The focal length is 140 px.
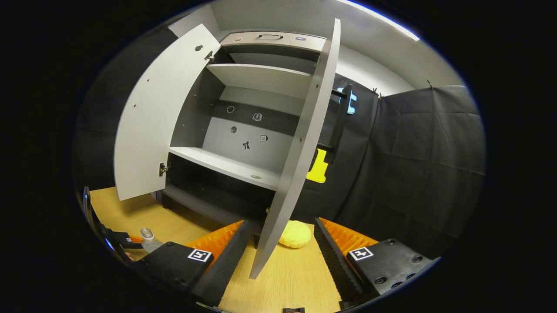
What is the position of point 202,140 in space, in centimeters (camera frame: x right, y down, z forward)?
(-40.2, -11.4, 63.8)

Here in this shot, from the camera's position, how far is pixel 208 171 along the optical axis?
76.4cm

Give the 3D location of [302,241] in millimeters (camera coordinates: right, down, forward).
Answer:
(107, 430, 541)

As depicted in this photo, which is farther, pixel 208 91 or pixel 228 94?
pixel 228 94

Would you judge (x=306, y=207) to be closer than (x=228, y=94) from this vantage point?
No

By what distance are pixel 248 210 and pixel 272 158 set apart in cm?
31.8

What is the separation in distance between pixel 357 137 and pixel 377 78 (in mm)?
1057

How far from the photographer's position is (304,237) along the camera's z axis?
55.2 centimetres

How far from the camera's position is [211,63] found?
41.9 cm

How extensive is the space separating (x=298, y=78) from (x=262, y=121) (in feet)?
0.96

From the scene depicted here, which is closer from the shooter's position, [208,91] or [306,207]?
[208,91]

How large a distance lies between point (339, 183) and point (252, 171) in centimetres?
72.4

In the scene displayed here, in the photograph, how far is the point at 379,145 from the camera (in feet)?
2.85

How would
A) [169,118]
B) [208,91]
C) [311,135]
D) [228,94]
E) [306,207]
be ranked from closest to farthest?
[311,135], [169,118], [208,91], [228,94], [306,207]

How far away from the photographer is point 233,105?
63.6cm

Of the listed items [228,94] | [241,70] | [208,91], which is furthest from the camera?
[228,94]

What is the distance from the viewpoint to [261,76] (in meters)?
0.47

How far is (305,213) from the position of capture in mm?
994

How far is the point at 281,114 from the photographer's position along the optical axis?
2.068 feet

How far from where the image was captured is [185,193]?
55.1 centimetres

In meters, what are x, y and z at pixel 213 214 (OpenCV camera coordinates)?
(-0.285, 0.269, 0.506)

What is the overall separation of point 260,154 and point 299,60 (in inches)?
21.40

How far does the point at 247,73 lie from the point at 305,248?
942 mm
